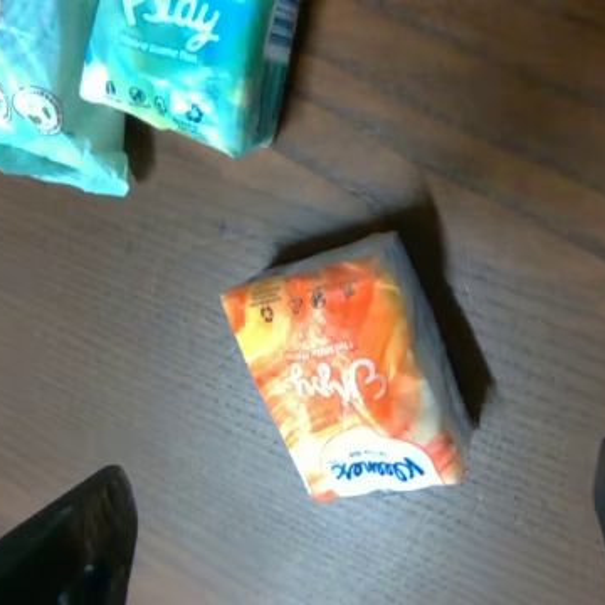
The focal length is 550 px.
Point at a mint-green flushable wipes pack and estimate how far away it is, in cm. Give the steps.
Location: (187, 61)
Endpoints: (90, 47), (284, 81)
Span in pixels = √((284 - 90)² + (81 - 47)²) = 197 px
Actual span ≈ 5.1 cm
Distance from the camera = focal length · actual span / span in pixels = 550 · 5.1 / 197 = 14.2 cm
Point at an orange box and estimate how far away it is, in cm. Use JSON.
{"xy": [336, 330], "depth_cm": 14.6}
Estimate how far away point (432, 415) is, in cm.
15.1
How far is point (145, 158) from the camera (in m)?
0.184
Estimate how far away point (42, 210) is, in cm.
20.2
